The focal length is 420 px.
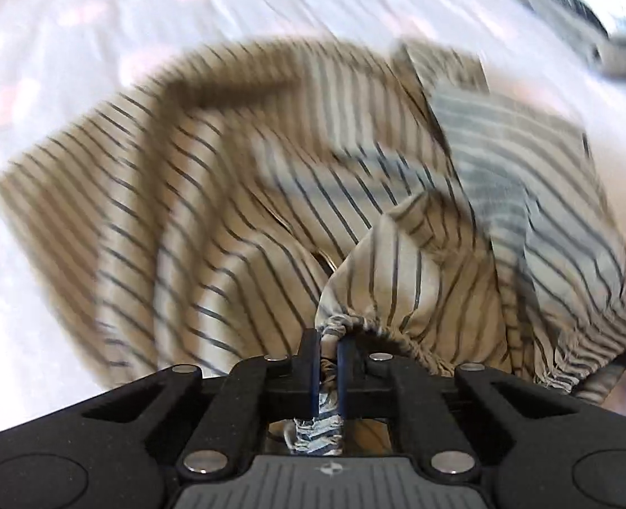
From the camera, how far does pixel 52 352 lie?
0.687 ft

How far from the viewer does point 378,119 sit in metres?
0.279

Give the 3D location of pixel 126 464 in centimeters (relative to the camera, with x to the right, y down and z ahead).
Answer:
(-3.0, 3.4, 5.7)

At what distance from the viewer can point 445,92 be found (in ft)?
0.882

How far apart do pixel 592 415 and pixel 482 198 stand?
0.624 feet

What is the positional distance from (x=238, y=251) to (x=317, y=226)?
2.00 inches

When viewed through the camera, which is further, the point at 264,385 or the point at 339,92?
the point at 339,92

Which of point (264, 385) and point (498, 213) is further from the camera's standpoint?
point (498, 213)

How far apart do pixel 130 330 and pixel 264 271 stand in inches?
2.91

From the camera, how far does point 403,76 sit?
30.8 cm

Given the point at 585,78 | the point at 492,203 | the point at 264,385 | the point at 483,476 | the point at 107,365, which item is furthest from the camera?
the point at 585,78

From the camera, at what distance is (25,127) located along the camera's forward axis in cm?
30.4

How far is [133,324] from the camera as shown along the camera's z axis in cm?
18.4

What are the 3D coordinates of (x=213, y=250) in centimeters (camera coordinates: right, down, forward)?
(-5.2, -0.2, 21.6)

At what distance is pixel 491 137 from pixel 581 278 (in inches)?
4.00

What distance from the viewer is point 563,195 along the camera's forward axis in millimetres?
188

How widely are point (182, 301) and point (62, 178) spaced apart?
5.75 inches

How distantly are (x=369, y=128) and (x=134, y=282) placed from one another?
179 millimetres

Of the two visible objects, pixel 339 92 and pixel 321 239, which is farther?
pixel 339 92

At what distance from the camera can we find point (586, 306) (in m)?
0.175

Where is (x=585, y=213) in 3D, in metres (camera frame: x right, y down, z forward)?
(0.137, -0.019, 0.178)

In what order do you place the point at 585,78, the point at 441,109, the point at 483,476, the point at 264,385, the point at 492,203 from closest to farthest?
1. the point at 483,476
2. the point at 264,385
3. the point at 492,203
4. the point at 441,109
5. the point at 585,78

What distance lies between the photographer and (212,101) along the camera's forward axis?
0.264 m
